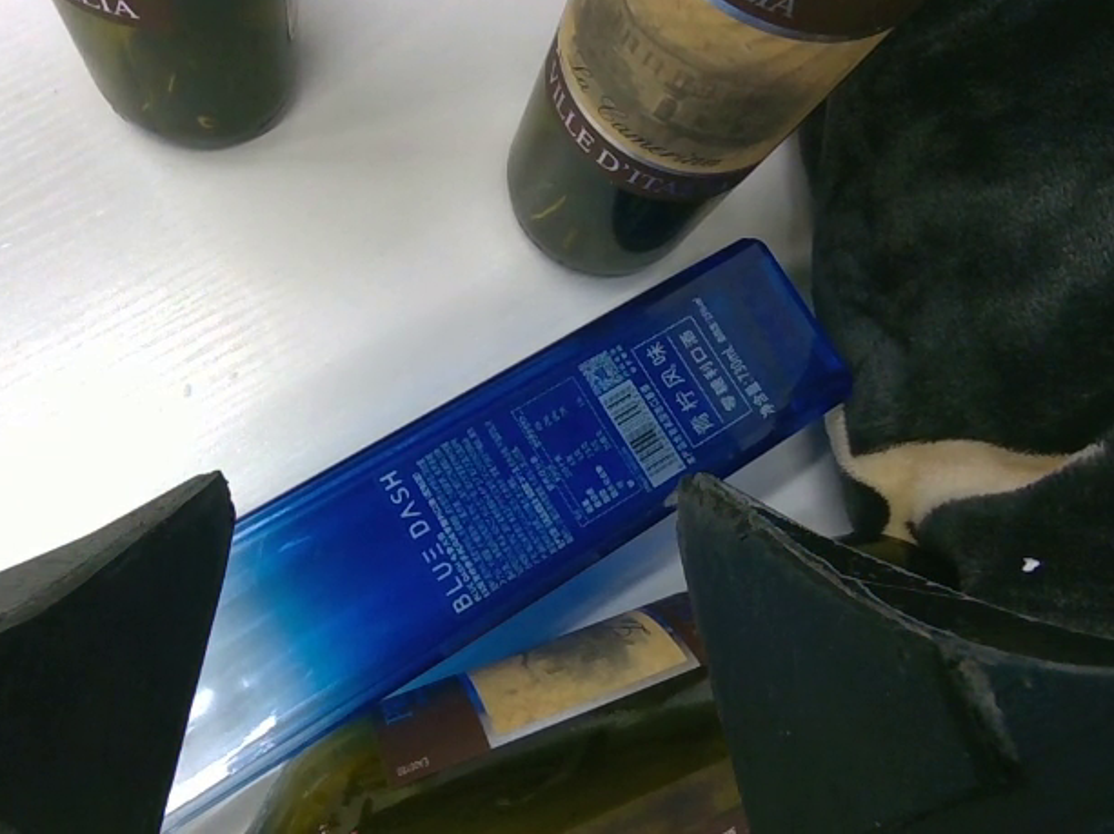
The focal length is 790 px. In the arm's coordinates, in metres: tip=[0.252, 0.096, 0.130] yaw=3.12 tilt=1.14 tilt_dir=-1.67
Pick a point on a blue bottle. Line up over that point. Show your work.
Blue bottle: pixel (391, 560)
Spot straight below the gripper: (417, 519)
Error right in the image ≈ -0.007 m
Error up in the image ≈ -0.011 m
Image right, in the arm's axes = (cos(yaw), sin(yaw)) = (cos(3.12), sin(3.12)) = (-1.000, 0.022)
Image up, in the arm's axes = (-sin(yaw), cos(yaw)) = (-0.022, -1.000)
Move = error right × image right + error up × image up = -0.007 × (-1.000, 0.022) + (-0.011) × (-0.022, -1.000) = (0.007, 0.011) m
Target = tip + move = (0.252, 0.096) + (0.007, 0.011) = (0.259, 0.107) m
Length of the move = √(0.007² + 0.011²) = 0.013 m
Lined up already (within 0.02 m)? 0.013 < 0.02, so yes
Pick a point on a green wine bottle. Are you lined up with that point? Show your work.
Green wine bottle: pixel (182, 26)
Spot straight below the gripper: (417, 519)
Error right in the image ≈ -0.070 m
Error up in the image ≈ 0.136 m
Image right, in the arm's axes = (cos(yaw), sin(yaw)) = (cos(3.12), sin(3.12)) = (-1.000, 0.022)
Image up, in the arm's axes = (-sin(yaw), cos(yaw)) = (-0.022, -1.000)
Move = error right × image right + error up × image up = -0.070 × (-1.000, 0.022) + 0.136 × (-0.022, -1.000) = (0.067, -0.138) m
Target = tip + move = (0.252, 0.096) + (0.067, -0.138) = (0.319, -0.042) m
Length of the move = √(0.067² + (-0.138)²) = 0.153 m
Lined up (within 0.02 m)? 0.153 ≥ 0.02, so no
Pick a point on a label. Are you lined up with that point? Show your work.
Label: pixel (477, 711)
Spot straight below the gripper: (417, 519)
Error right in the image ≈ 0.016 m
Error up in the image ≈ -0.049 m
Image right, in the arm's axes = (cos(yaw), sin(yaw)) = (cos(3.12), sin(3.12)) = (-1.000, 0.022)
Image up, in the arm's axes = (-sin(yaw), cos(yaw)) = (-0.022, -1.000)
Move = error right × image right + error up × image up = 0.016 × (-1.000, 0.022) + (-0.049) × (-0.022, -1.000) = (-0.015, 0.049) m
Target = tip + move = (0.252, 0.096) + (-0.015, 0.049) = (0.237, 0.145) m
Length of the move = √((-0.015)² + 0.049²) = 0.051 m
Lined up (within 0.02 m)? 0.051 ≥ 0.02, so no
